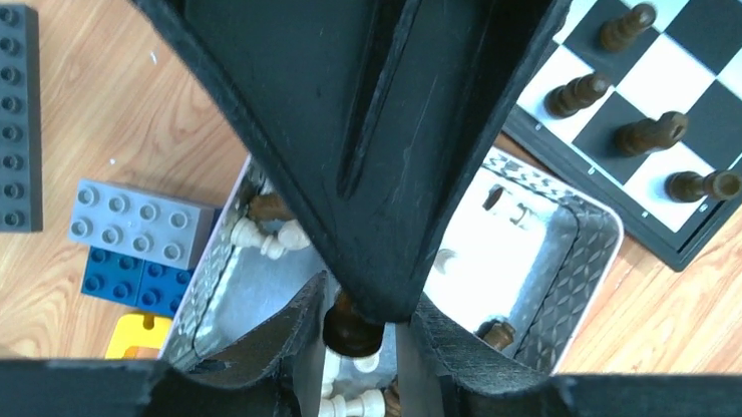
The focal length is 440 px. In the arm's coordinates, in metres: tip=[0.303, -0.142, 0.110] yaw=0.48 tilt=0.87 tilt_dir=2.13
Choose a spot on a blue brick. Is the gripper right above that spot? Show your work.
Blue brick: pixel (114, 269)
Where the gripper would land: (361, 283)
Offset right in the image ≈ -0.142 m
Offset up in the image ≈ -0.006 m (as if seen from straight overhead; perspective puts the point's pixel above the landing spot)
Image right, in the arm's axes = (cos(yaw), sin(yaw)) = (cos(0.48), sin(0.48)) = (0.887, 0.462)
Image up, in the arm's axes = (-sin(yaw), cos(yaw)) = (-0.462, 0.887)
Move = offset right × image right + offset up × image up = -0.142 × (0.887, 0.462) + (-0.006) × (-0.462, 0.887) = (-0.123, -0.071) m
Target = tip + move = (0.303, -0.142) + (-0.123, -0.071) = (0.180, -0.213) m
Length of the move = √((-0.123)² + (-0.071)²) = 0.142 m
Lined up (within 0.02 m)? 0.142 ≥ 0.02, so no
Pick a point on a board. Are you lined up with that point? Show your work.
Board: pixel (699, 68)
Where the gripper would land: (361, 283)
Offset right in the image ≈ 0.161 m
Offset up in the image ≈ 0.102 m
Image right, in the arm's axes = (cos(yaw), sin(yaw)) = (cos(0.48), sin(0.48)) = (0.887, 0.462)
Image up, in the arm's axes = (-sin(yaw), cos(yaw)) = (-0.462, 0.887)
Move = offset right × image right + offset up × image up = 0.161 × (0.887, 0.462) + 0.102 × (-0.462, 0.887) = (0.096, 0.165) m
Target = tip + move = (0.303, -0.142) + (0.096, 0.165) = (0.399, 0.023) m
Length of the move = √(0.096² + 0.165²) = 0.191 m
Lined up (within 0.02 m)? 0.191 ≥ 0.02, so no
